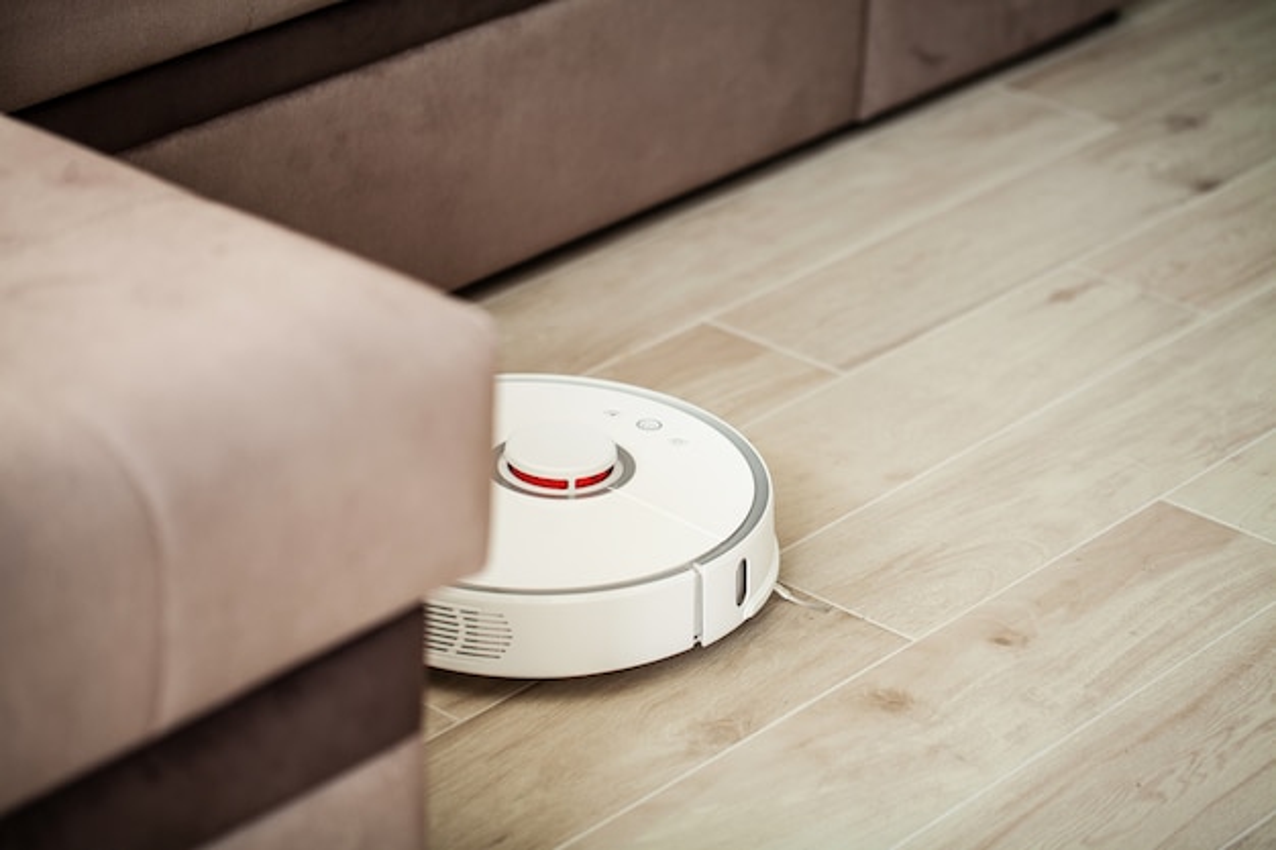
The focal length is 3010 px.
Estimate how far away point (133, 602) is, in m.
1.485
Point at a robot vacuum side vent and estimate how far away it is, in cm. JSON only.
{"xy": [465, 632], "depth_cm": 195.3}
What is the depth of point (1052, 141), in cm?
277.2
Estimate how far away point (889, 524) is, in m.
2.160
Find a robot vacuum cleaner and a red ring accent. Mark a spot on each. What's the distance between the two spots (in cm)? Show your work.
Robot vacuum cleaner: at (606, 535), depth ≈ 199.3 cm
Red ring accent: at (559, 482), depth ≈ 202.7 cm
Difference across the image ≈ 4.7 cm
Depth difference = 202.7 − 199.3 = 3.4 cm
Total distance = √(difference across the image² + depth difference²) = √(4.7² + 3.4²) = 5.8 cm
